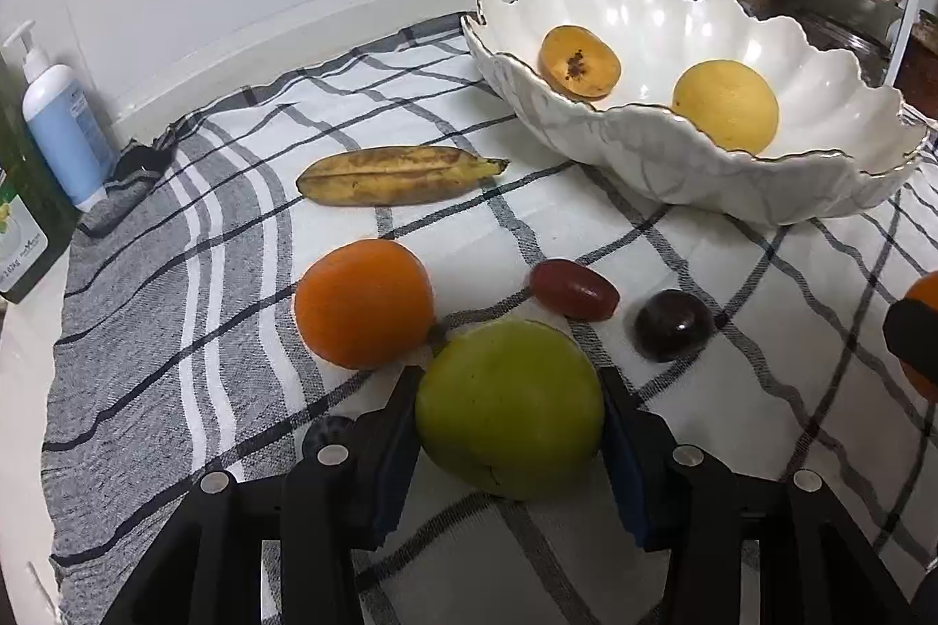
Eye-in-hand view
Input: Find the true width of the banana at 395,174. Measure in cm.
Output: 2.8cm
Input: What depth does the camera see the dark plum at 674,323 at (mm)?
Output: 128mm
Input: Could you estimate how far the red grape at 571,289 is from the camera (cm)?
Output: 14.6cm
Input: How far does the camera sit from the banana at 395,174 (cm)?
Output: 18.0cm
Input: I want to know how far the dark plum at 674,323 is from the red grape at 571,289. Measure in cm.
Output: 3.8cm
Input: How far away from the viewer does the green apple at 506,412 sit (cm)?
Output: 8.8cm
